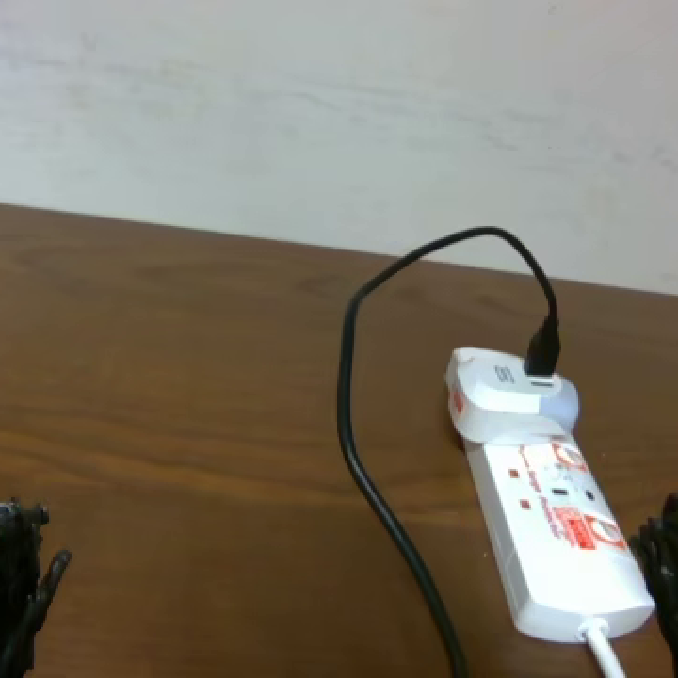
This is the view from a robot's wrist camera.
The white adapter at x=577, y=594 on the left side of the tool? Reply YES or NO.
NO.
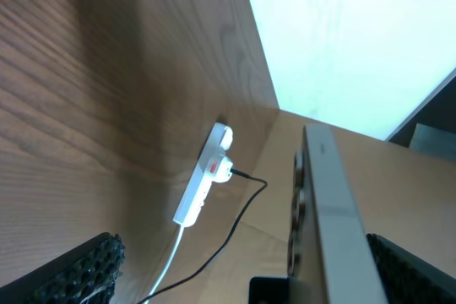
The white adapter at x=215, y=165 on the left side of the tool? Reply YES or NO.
YES.
